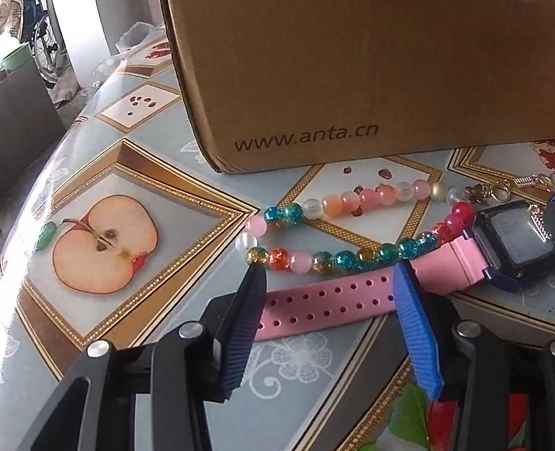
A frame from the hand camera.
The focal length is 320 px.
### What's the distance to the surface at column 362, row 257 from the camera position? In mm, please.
134

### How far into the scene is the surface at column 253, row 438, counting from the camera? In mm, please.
101

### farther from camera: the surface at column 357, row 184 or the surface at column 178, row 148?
surface at column 178, row 148

